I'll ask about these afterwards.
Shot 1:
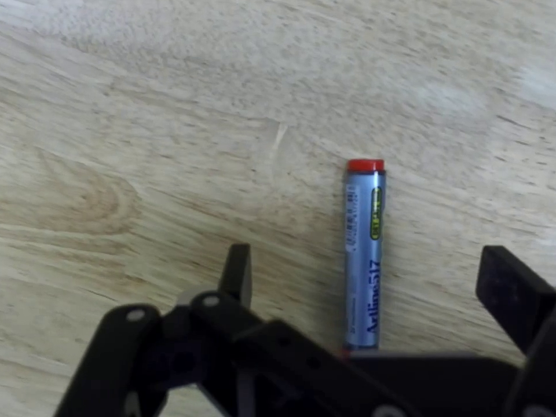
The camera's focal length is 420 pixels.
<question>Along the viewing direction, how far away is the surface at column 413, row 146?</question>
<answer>0.209 m</answer>
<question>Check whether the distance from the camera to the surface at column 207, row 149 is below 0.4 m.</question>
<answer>yep</answer>
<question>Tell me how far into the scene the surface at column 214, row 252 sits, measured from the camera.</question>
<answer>0.215 m</answer>
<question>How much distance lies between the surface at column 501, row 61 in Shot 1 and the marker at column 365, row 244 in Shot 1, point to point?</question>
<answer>0.112 m</answer>
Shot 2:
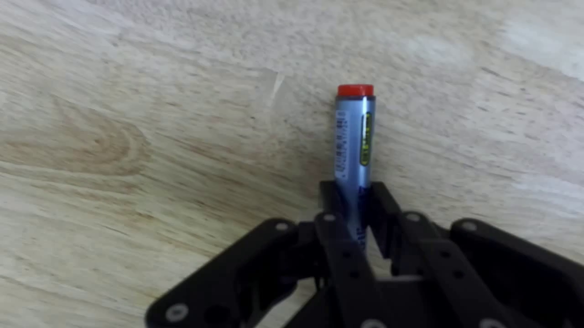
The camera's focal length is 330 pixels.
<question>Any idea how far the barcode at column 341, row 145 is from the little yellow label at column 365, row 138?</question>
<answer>0.012 m</answer>
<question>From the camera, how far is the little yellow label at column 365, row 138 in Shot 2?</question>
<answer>0.156 m</answer>
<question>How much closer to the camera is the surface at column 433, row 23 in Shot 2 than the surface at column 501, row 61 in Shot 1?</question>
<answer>0.033 m</answer>
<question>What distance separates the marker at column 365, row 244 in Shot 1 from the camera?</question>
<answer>0.196 m</answer>
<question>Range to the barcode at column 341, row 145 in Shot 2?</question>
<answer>0.159 m</answer>
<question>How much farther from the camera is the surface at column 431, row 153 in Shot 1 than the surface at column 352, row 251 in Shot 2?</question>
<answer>0.111 m</answer>
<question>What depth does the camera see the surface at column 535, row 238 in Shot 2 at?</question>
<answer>0.193 m</answer>
